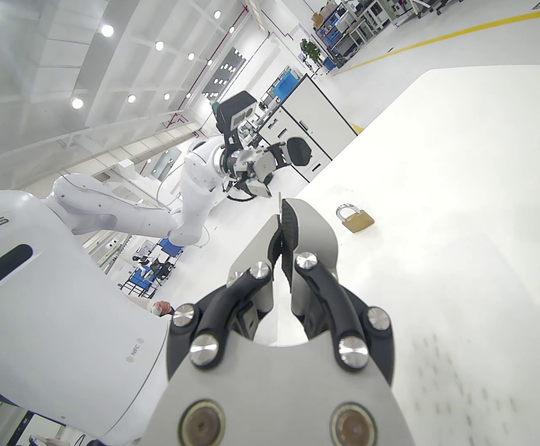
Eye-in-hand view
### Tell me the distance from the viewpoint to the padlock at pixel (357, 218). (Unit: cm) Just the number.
34.7

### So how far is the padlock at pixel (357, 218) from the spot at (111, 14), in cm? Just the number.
434.1

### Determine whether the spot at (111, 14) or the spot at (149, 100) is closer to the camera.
spot at (111, 14)

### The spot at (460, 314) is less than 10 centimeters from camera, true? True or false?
False.

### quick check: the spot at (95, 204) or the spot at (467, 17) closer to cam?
spot at (95, 204)

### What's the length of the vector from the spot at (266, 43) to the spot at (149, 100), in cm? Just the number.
354.5

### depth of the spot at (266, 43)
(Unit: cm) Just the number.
544.0

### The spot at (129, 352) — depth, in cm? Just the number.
31.6

